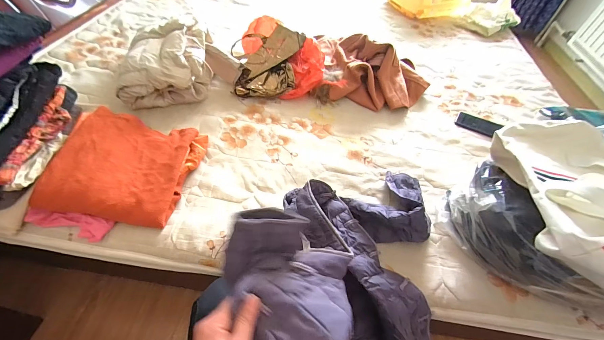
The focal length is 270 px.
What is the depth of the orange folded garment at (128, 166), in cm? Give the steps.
Edge pixels: (47, 163), (181, 195)
True size ≈ 34.0 cm
Size in pixels = √((181 − 47)² + (195 − 163)²) = 138 px
Depth = focal length × true size ÷ size in pixels = 270 × 34.0 ÷ 138 = 66.5 cm
